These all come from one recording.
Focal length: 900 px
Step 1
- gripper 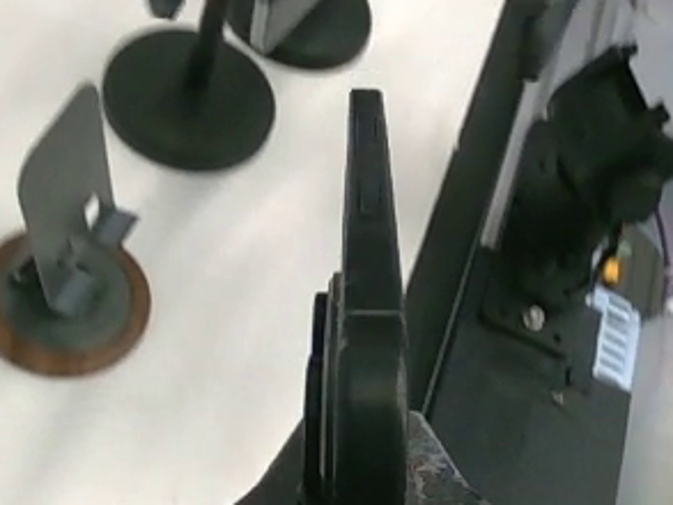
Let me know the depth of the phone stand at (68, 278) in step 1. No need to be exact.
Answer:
about 453 millimetres
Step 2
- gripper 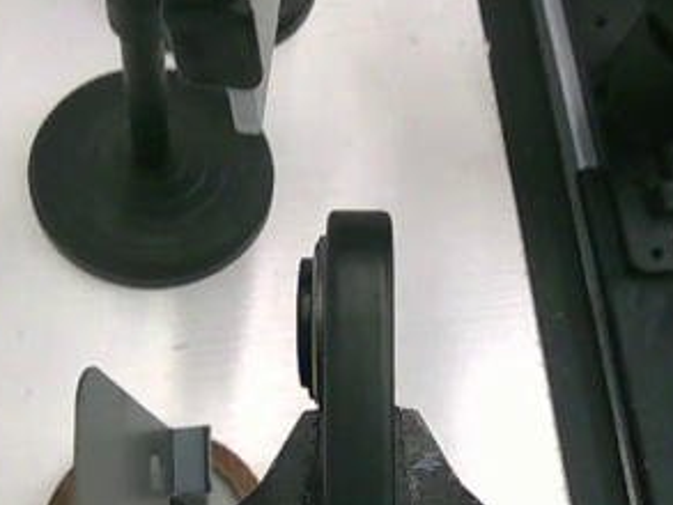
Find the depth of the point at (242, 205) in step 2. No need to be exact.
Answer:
about 423 millimetres
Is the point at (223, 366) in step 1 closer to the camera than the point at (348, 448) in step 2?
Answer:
no
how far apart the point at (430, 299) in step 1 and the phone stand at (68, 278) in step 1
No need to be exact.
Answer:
about 238 millimetres
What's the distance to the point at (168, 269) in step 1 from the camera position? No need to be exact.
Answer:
about 538 millimetres
